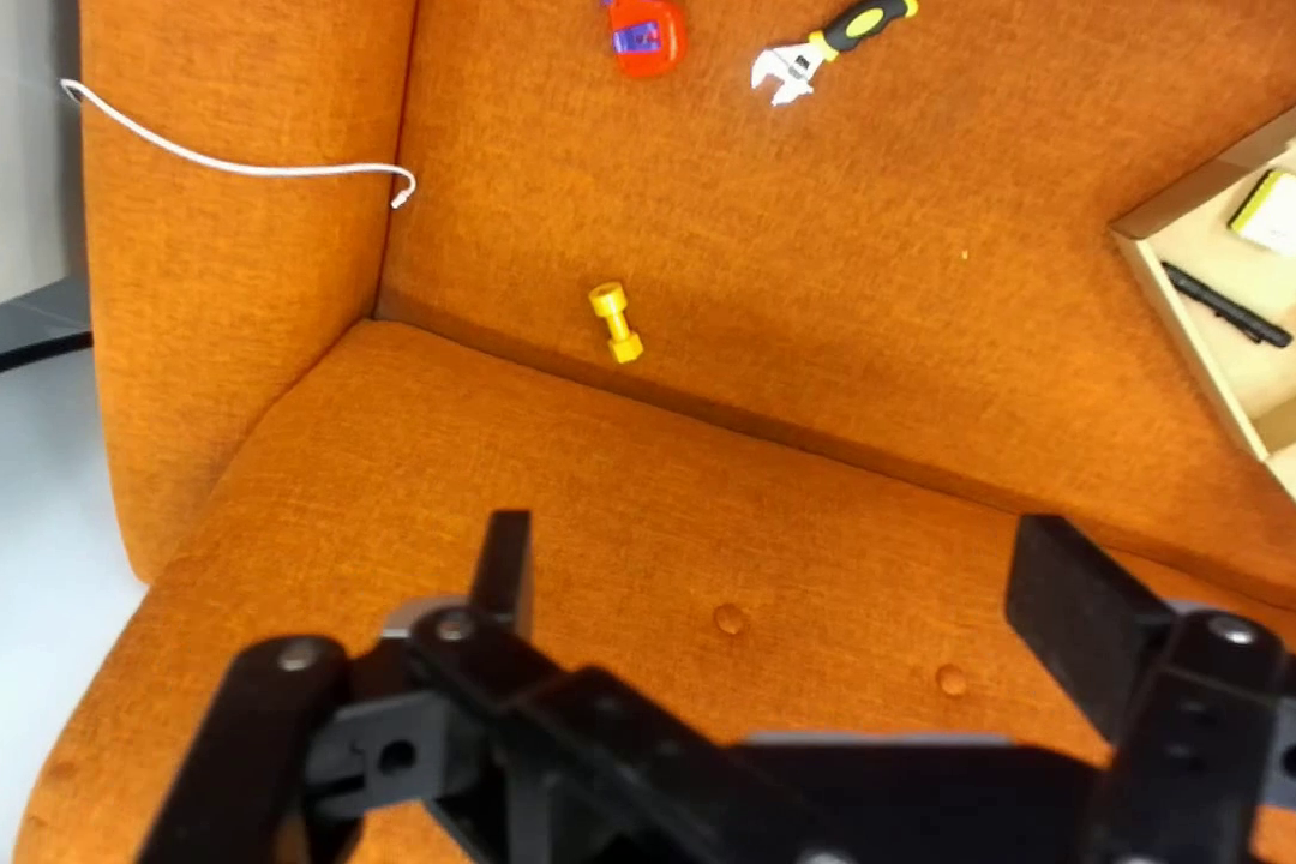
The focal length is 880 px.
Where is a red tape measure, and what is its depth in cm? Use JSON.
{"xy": [647, 37], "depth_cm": 69.7}
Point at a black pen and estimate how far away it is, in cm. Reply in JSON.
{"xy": [1225, 306], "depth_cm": 74.2}
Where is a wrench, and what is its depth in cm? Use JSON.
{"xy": [823, 49], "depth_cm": 70.6}
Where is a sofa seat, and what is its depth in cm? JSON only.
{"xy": [925, 359], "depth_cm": 81.7}
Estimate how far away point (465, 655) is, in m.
0.109
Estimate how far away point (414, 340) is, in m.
0.829
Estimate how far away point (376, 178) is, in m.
0.764
